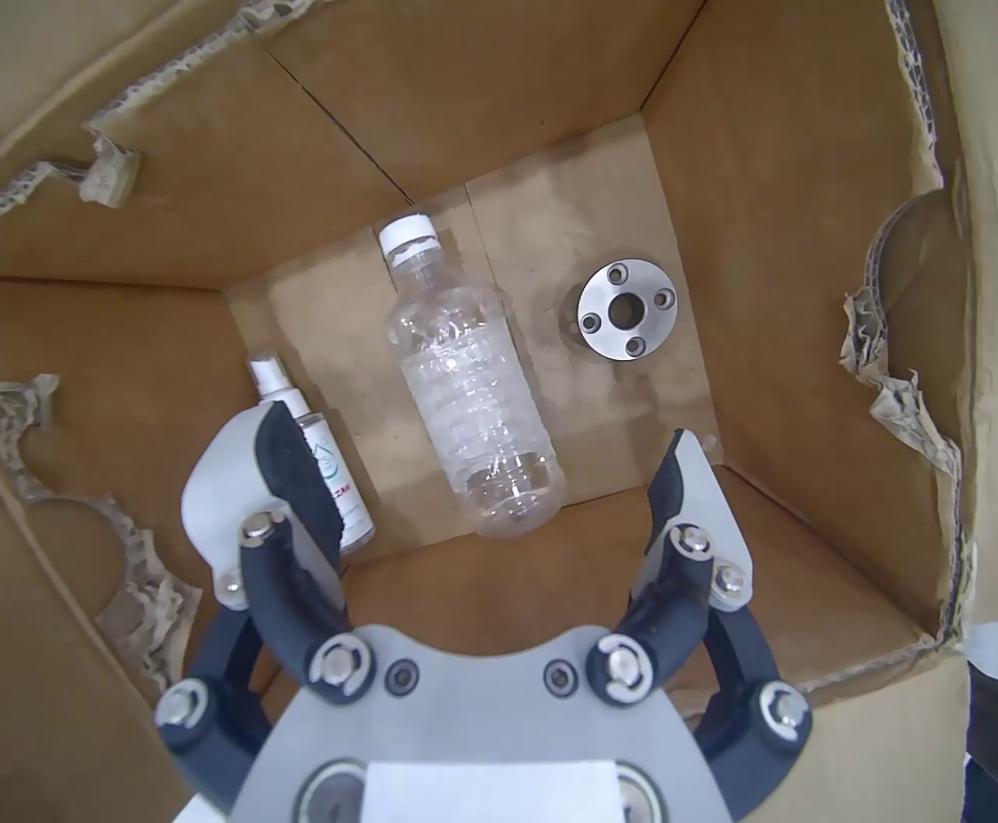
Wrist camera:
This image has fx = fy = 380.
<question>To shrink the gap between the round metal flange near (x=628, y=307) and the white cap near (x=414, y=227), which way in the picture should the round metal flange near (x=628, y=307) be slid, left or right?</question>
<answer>left</answer>
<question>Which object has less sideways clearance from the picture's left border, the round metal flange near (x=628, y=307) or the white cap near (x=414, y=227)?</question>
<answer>the white cap</answer>
